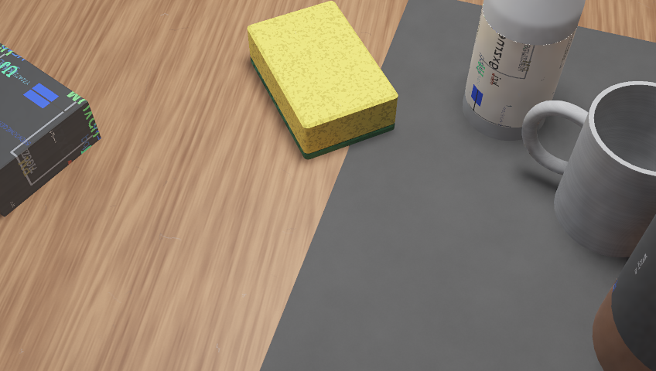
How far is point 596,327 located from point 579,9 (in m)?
0.197

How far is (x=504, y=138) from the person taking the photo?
57.1cm

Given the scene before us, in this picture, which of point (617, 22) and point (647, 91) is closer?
point (647, 91)

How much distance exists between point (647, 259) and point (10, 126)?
40.5cm

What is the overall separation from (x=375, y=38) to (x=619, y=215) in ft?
0.826

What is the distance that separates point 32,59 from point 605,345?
1.545 ft

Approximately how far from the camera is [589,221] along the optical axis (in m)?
0.499

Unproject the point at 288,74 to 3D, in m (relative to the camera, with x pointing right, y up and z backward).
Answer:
(-0.028, 0.079, -0.560)

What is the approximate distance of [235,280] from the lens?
504mm

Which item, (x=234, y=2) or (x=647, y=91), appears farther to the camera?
(x=234, y=2)

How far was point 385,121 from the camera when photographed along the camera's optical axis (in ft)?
1.855

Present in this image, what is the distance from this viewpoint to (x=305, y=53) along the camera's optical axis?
572 mm

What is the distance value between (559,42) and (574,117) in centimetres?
5.0

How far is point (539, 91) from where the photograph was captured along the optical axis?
0.533 metres

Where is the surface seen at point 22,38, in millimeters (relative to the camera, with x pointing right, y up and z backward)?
(-249, 120, -636)

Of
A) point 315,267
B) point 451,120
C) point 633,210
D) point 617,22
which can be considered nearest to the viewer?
point 633,210

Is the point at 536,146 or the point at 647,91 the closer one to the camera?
the point at 647,91

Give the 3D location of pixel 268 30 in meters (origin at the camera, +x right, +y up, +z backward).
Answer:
(-0.044, 0.116, -0.587)

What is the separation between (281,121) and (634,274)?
0.276 metres

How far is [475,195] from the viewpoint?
543 mm

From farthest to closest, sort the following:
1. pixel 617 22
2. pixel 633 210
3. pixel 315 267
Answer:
pixel 617 22 > pixel 315 267 > pixel 633 210

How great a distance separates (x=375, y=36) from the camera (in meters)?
0.638

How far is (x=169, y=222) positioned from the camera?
530mm
